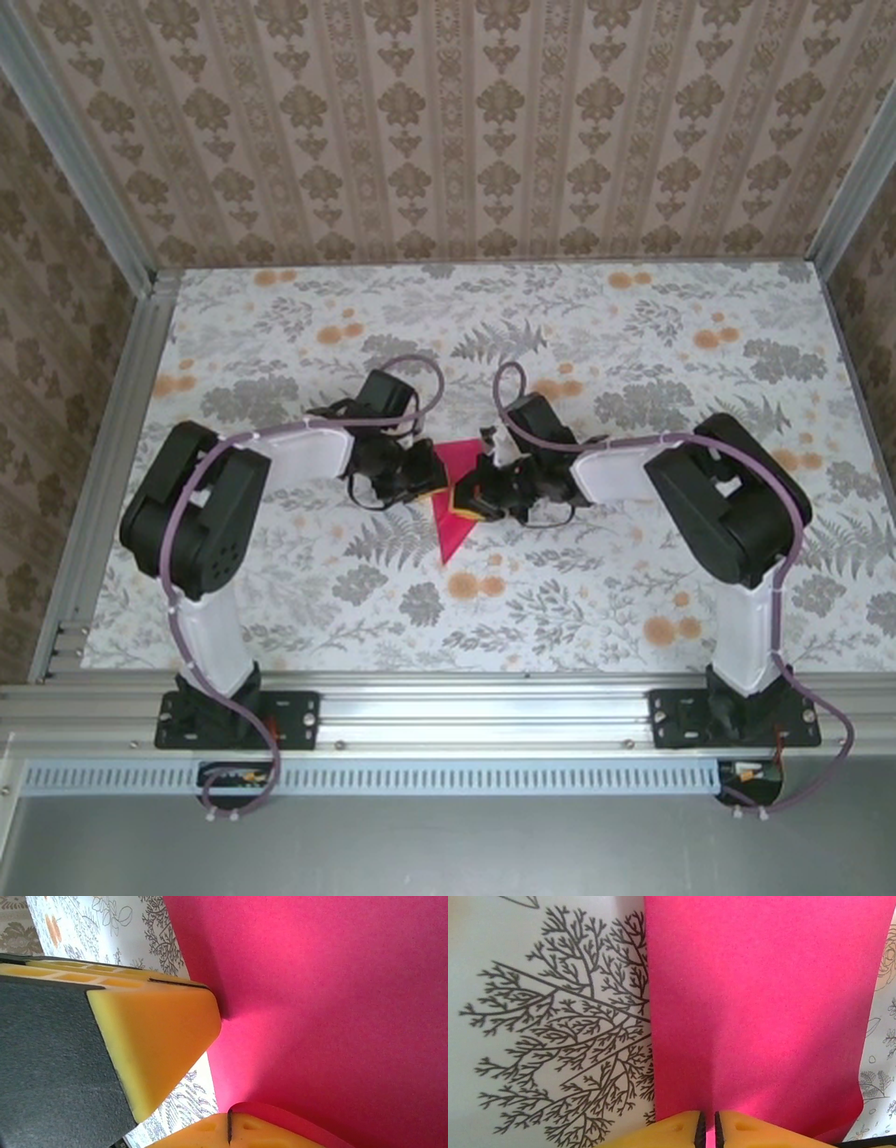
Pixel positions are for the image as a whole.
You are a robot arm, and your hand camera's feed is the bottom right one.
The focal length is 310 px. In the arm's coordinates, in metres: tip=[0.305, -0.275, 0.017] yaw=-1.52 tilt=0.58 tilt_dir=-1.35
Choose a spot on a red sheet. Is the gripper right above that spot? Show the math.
Red sheet: pixel (765, 995)
Spot straight below the gripper: (707, 1120)
Offset right in the picture ~ 0.020 m
Offset up in the picture ~ 0.037 m
Picture right, in the arm's axes = (cos(yaw), sin(yaw)) = (cos(-1.52), sin(-1.52)) = (0.051, -0.999)
Picture up, in the arm's axes = (-sin(yaw), cos(yaw)) = (0.999, 0.051)
Move = offset right * picture right + offset up * picture up = 0.020 * (0.051, -0.999) + 0.037 * (0.999, 0.051) = (0.038, -0.018) m
New position = tip + move = (0.305, -0.275) + (0.038, -0.018) = (0.343, -0.293) m
Distance to move = sqrt(0.038**2 + (-0.018)**2) = 0.042 m
Lined up (within 0.02 m)? 0.042 >= 0.02, so no
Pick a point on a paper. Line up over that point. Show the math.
Paper: pixel (765, 978)
Spot straight below the gripper: (707, 1120)
Offset right in the picture ~ 0.019 m
Offset up in the picture ~ 0.042 m
Picture right, in the arm's axes = (cos(yaw), sin(yaw)) = (cos(-1.52), sin(-1.52)) = (0.051, -0.999)
Picture up, in the arm's axes = (-sin(yaw), cos(yaw)) = (0.999, 0.051)
Move = offset right * picture right + offset up * picture up = 0.019 * (0.051, -0.999) + 0.042 * (0.999, 0.051) = (0.043, -0.017) m
New position = tip + move = (0.305, -0.275) + (0.043, -0.017) = (0.348, -0.292) m
Distance to move = sqrt(0.043**2 + (-0.017)**2) = 0.046 m
Lined up to begin with (within 0.02 m)? 0.046 >= 0.02, so no
